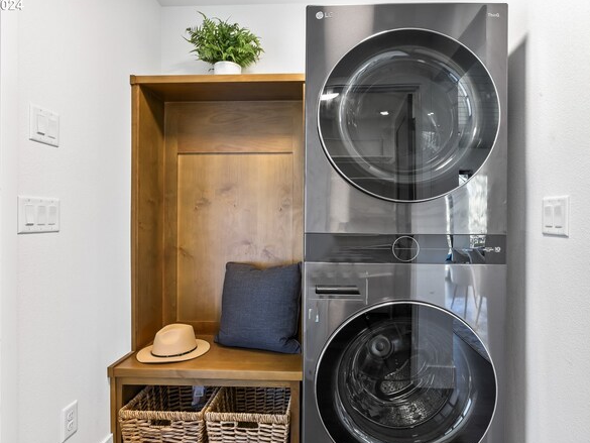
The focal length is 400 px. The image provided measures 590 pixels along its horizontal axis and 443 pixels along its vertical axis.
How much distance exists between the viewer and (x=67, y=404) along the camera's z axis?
138cm

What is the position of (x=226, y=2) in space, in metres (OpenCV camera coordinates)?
(-0.36, -1.16, 2.12)

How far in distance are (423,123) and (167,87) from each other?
3.96 ft

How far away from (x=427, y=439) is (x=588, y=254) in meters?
0.82

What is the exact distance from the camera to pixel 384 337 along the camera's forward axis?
1.39 metres

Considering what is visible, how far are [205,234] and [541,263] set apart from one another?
5.19 ft

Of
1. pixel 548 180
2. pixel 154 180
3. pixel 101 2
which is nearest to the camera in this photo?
pixel 548 180

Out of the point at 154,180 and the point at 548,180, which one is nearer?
the point at 548,180

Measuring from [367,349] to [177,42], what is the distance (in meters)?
1.86

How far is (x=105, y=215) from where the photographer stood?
163cm

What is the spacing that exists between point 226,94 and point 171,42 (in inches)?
18.9

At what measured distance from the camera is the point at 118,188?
5.70 feet

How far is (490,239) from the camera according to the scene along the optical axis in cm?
137

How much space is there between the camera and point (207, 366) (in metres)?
1.66

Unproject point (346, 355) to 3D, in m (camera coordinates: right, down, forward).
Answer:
(0.18, 0.47, 1.40)

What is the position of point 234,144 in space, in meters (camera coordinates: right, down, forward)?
(-0.33, -0.42, 2.17)

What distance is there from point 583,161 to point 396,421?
3.33 ft

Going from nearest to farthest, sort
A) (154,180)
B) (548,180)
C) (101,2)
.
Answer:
(548,180)
(101,2)
(154,180)

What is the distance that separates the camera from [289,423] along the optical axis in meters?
1.64

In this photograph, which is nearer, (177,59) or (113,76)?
(113,76)

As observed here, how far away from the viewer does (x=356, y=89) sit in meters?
1.39

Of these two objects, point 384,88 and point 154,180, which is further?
point 154,180

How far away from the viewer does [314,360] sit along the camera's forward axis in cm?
140
